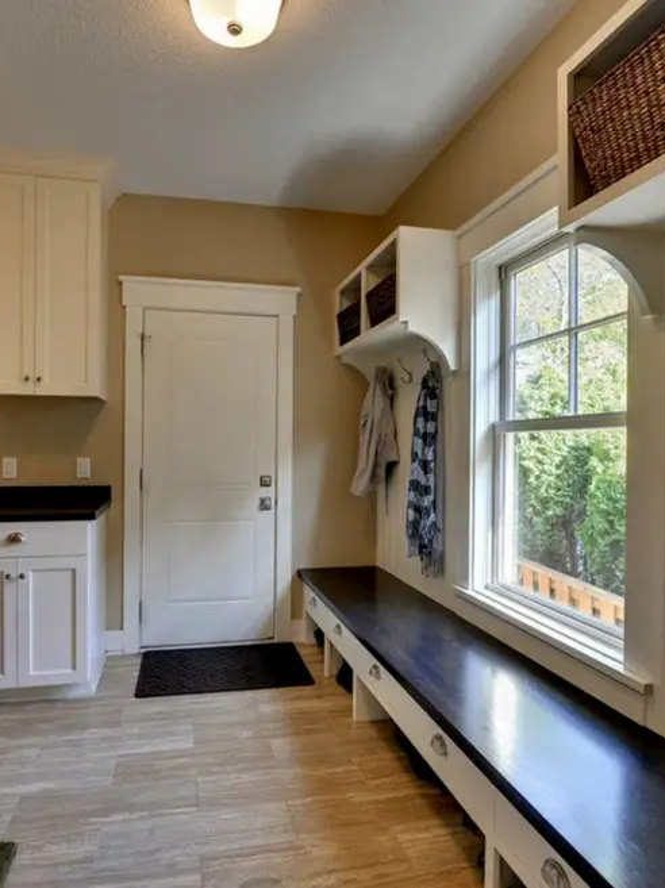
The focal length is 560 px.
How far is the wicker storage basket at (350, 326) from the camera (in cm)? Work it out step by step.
Opposite edges: (358, 302), (340, 346)
Actual size ≈ 27.1 cm
Apparent size = √((358 - 340)² + (346 - 302)²) = 48 px
Depth = focal length · actual size / apparent size = 560 · 27.1 / 48 = 316.2 cm
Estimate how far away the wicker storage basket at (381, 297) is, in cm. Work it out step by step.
Opposite edges: (393, 273), (370, 327)
Actual size ≈ 28.1 cm
Apparent size = √((393 - 370)² + (327 - 273)²) = 59 px
Depth = focal length · actual size / apparent size = 560 · 28.1 / 59 = 266.7 cm
